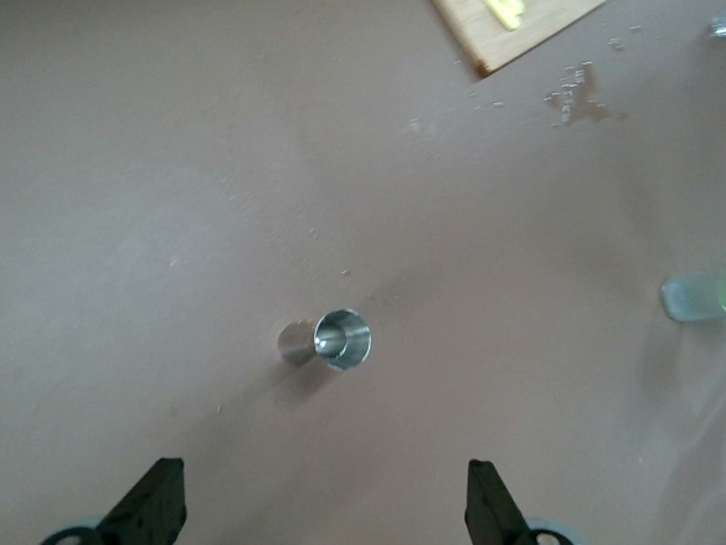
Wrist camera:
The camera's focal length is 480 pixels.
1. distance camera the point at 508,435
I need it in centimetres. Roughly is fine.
It's roughly 57 cm from the lens.
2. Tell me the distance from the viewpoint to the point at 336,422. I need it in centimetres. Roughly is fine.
Roughly 48 cm.
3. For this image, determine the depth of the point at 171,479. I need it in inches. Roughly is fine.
The point at 171,479 sits about 5 in away.
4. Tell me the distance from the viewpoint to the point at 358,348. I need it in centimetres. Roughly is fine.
It's roughly 38 cm from the lens.
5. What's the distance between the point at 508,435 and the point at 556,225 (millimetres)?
288 mm or so.
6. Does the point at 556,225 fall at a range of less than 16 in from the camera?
Nope
